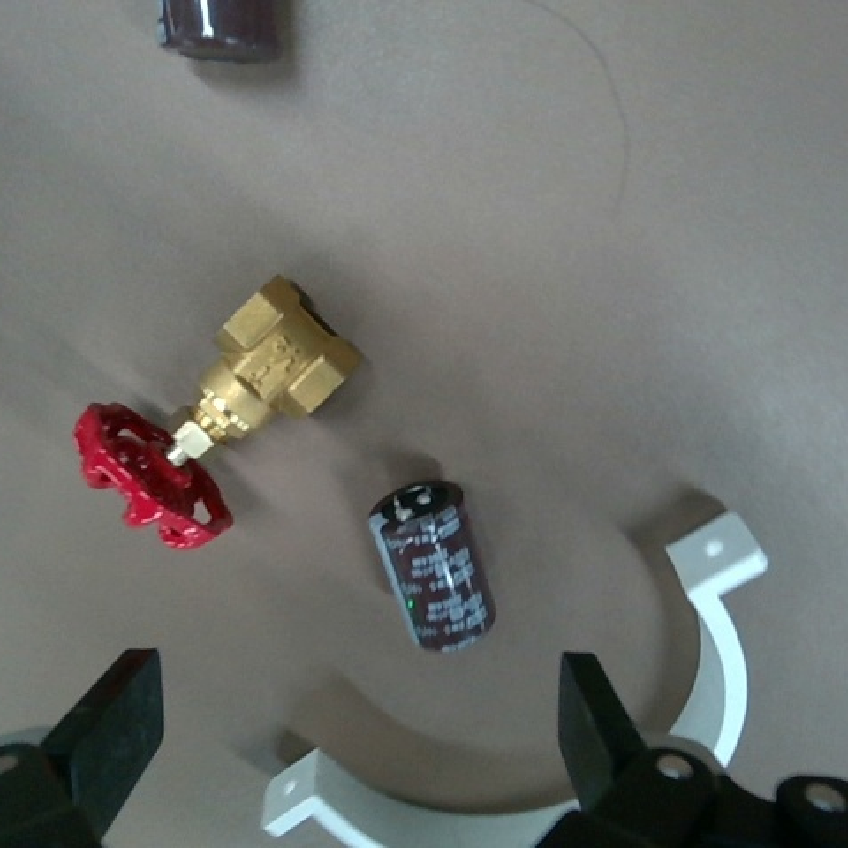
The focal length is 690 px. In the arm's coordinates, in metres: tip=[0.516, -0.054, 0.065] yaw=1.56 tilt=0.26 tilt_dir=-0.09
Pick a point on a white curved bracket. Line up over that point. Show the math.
White curved bracket: at (709, 681)
Going straight down, the gripper lands at: (376, 542)
Error right in the picture ≈ 0.114 m
Error up in the picture ≈ -0.047 m
Picture right, in the arm's axes = (cos(yaw), sin(yaw)) = (cos(1.56), sin(1.56)) = (0.011, 1.000)
Picture up, in the arm's axes = (-sin(yaw), cos(yaw)) = (-1.000, 0.011)
Move = error right × picture right + error up × picture up = 0.114 × (0.011, 1.000) + (-0.047) × (-1.000, 0.011) = (0.048, 0.113) m
New position = tip + move = (0.516, -0.054) + (0.048, 0.113) = (0.564, 0.059) m
Length of the move = √(0.048² + 0.113²) = 0.123 m
Already lined up (within 0.02 m)? 0.123 ≥ 0.02, so no
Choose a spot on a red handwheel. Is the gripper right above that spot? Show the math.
Red handwheel: at (147, 470)
Going straight down, the gripper lands at: (376, 542)
Error right in the picture ≈ -0.059 m
Error up in the picture ≈ 0.042 m
Picture right, in the arm's axes = (cos(yaw), sin(yaw)) = (cos(1.56), sin(1.56)) = (0.011, 1.000)
Picture up, in the arm's axes = (-sin(yaw), cos(yaw)) = (-1.000, 0.011)
Move = error right × picture right + error up × picture up = -0.059 × (0.011, 1.000) + 0.042 × (-1.000, 0.011) = (-0.043, -0.059) m
New position = tip + move = (0.516, -0.054) + (-0.043, -0.059) = (0.473, -0.113) m
Length of the move = √((-0.043)² + (-0.059)²) = 0.073 m
Lined up (within 0.02 m)? 0.073 ≥ 0.02, so no
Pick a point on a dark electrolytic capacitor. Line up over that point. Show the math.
Dark electrolytic capacitor: at (431, 566)
Going straight down, the gripper lands at: (376, 542)
Error right in the picture ≈ 0.018 m
Error up in the picture ≈ 0.008 m (measured in the arm's xy plane; from this camera angle, the point appears below the landing spot)
Picture right, in the arm's axes = (cos(yaw), sin(yaw)) = (cos(1.56), sin(1.56)) = (0.011, 1.000)
Picture up, in the arm's axes = (-sin(yaw), cos(yaw)) = (-1.000, 0.011)
Move = error right × picture right + error up × picture up = 0.018 × (0.011, 1.000) + 0.008 × (-1.000, 0.011) = (-0.008, 0.018) m
New position = tip + move = (0.516, -0.054) + (-0.008, 0.018) = (0.508, -0.036) m
Length of the move = √((-0.008)² + 0.018²) = 0.01970 m
Already lined up (within 0.02 m)? 0.01970 < 0.02, so yes
